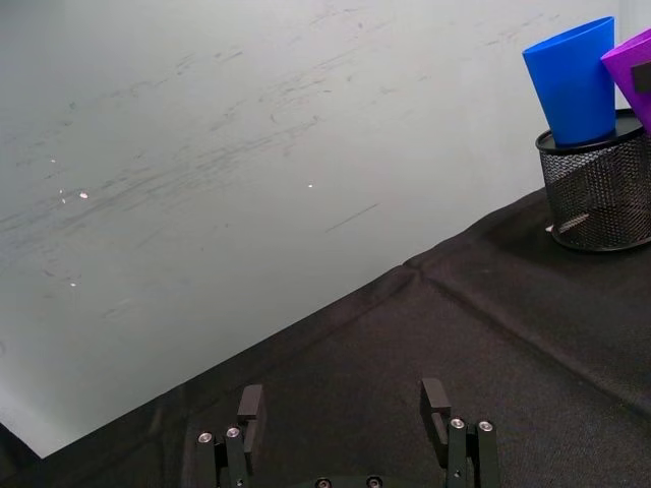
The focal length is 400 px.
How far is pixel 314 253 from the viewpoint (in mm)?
743

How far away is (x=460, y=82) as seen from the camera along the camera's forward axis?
0.742 m

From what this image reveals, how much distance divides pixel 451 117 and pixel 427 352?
56.1cm

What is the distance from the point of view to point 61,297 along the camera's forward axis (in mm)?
615

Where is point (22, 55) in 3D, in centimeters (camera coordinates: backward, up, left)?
(-51.5, 23.7, 39.5)

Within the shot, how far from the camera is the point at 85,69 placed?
0.542m

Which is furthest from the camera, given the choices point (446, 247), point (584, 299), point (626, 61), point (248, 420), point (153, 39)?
point (153, 39)

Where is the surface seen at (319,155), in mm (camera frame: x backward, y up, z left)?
(-690, 143, 13)

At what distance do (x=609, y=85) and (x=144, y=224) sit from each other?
1.980 feet

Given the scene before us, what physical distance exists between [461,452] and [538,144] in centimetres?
30.9

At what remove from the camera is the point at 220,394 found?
1.211 feet

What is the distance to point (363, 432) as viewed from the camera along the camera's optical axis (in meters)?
0.280

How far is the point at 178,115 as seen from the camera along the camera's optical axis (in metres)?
0.598

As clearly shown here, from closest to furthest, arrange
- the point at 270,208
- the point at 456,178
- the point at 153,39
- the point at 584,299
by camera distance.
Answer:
the point at 584,299 < the point at 153,39 < the point at 270,208 < the point at 456,178

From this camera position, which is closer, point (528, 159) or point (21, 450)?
point (21, 450)

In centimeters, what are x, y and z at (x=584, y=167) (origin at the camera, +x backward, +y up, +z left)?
(-32.1, 5.7, -20.8)

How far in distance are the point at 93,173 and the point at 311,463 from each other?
1.695 ft

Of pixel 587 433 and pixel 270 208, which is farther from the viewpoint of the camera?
pixel 270 208

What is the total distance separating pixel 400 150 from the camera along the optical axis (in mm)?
740

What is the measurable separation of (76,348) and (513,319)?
25.83 inches

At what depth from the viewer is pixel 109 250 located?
619 millimetres

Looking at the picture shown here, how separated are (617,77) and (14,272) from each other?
749 mm

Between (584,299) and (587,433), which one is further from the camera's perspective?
(584,299)
